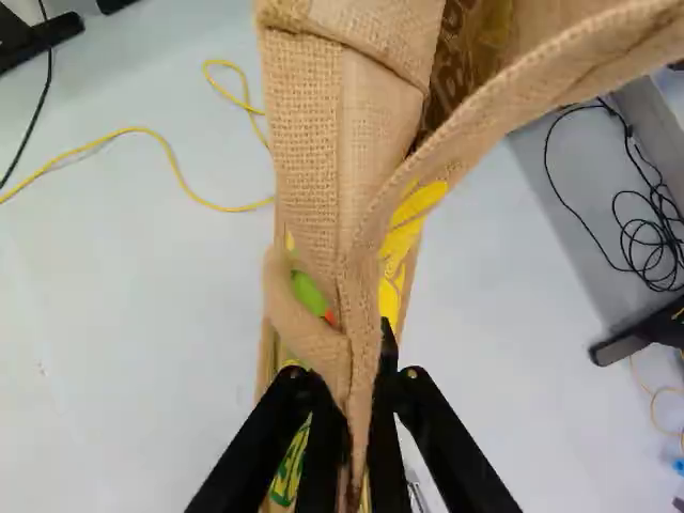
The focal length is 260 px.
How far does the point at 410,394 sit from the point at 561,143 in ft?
4.019

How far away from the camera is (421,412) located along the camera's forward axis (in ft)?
0.357

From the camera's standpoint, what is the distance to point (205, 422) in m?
0.814

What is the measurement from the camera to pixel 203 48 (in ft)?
2.976

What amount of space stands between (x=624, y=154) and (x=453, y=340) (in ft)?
3.202

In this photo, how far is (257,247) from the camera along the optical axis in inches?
33.94

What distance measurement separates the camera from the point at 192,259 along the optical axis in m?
0.851

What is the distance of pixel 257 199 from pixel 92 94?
71.9 centimetres

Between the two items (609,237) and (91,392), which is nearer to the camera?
(91,392)

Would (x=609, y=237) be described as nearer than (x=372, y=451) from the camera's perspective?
No

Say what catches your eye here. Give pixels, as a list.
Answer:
- bag (332, 192)

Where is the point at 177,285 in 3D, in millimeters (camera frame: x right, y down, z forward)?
(-576, 64, 844)

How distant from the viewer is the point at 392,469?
0.086 metres

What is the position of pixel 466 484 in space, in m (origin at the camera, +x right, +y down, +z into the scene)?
(0.037, 0.071, 0.082)

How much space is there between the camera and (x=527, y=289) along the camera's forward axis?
0.889 meters

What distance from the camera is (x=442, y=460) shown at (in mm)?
94

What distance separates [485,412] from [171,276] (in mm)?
1143

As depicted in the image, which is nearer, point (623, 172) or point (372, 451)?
point (372, 451)
